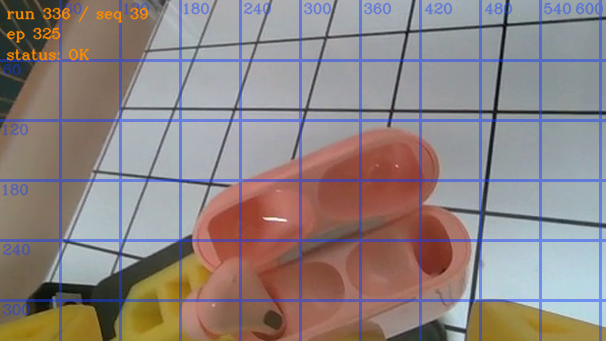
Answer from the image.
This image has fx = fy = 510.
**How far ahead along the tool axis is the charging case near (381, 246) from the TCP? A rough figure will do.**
3 cm

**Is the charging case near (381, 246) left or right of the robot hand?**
Right

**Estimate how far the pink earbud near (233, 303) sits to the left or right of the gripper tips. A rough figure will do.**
Left: 1 cm

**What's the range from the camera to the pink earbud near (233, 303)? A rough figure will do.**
11 cm

